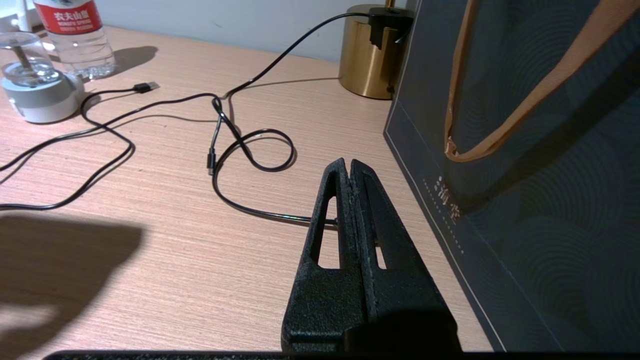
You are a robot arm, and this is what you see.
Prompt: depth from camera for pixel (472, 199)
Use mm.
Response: 261 mm

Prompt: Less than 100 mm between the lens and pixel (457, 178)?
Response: no

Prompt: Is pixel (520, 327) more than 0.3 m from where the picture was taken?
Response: no

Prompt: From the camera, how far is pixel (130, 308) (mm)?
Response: 236 mm

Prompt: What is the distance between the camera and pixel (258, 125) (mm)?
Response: 428 mm

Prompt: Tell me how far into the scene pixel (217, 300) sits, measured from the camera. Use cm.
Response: 24.8 cm

